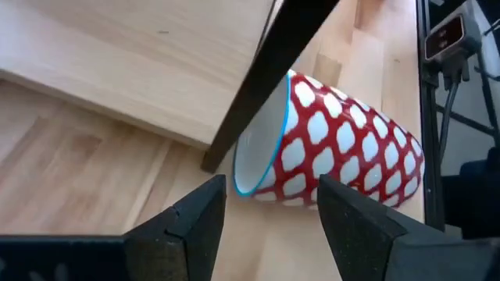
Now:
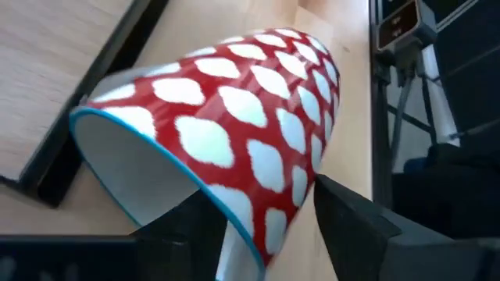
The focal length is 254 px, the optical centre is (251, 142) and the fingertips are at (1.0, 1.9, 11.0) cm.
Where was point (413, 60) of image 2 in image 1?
[459, 67]
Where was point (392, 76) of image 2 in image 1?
[440, 81]
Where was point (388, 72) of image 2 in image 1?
[436, 77]
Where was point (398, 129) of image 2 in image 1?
[445, 126]
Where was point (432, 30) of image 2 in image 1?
[475, 41]
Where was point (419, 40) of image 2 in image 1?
[465, 49]
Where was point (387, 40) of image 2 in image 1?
[434, 51]
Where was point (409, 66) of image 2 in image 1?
[455, 73]
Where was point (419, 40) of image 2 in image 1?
[465, 50]
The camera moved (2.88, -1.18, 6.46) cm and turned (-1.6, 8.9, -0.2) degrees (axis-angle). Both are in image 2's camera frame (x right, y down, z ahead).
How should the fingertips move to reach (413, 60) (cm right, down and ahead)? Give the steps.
Match in image 1: (459, 67)
Lens distortion: small
Without the rotation = (459, 67) rotated by (1.6, -8.9, 0.2) degrees = (402, 68)
Shift in x = 402 - 413 = -11 px
Pixels from centre = 402 - 251 = 151 px
Depth = (focal length * move right - pixels from centre * move ahead) / shift = (254 * 2.88 - 151 * 6.46) / (-11) = (731.52 - 975.46) / (-11) = -243.94 / (-11) = 22.2 cm
Right of the camera: about 14.4 cm
Down from the camera: about -7.3 cm
From the fingertips = (right, down, depth) - fingertips = (14.4, -7.3, 22.2) - (1.0, 1.9, 11.0) = (13.4, -9.2, 11.2) cm
Between the fingers? no
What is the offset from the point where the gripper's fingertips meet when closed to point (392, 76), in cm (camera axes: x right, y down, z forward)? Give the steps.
Match in image 1: (440, 81)
Lens distortion: small
Without the rotation = (440, 81) rotated by (1.6, -8.9, 0.2) degrees = (386, 80)
Shift in x = 386 - 392 = -6 px, too small to triangulate
Depth: about 24.9 cm
Right of the camera: about 14.0 cm
Down from the camera: about -6.5 cm
From the fingertips = (right, down, depth) - fingertips = (14.0, -6.5, 24.9) - (1.0, 1.9, 11.0) = (13.0, -8.4, 13.9) cm
Between the fingers? no
